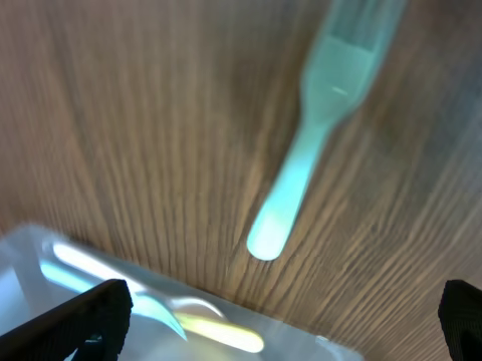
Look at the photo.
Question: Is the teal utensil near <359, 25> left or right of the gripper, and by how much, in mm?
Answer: 30 mm to the right.

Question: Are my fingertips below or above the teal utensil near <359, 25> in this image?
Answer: Below.

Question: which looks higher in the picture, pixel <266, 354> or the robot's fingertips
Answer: The robot's fingertips.

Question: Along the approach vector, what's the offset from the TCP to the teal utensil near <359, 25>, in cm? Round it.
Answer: Roughly 7 cm.

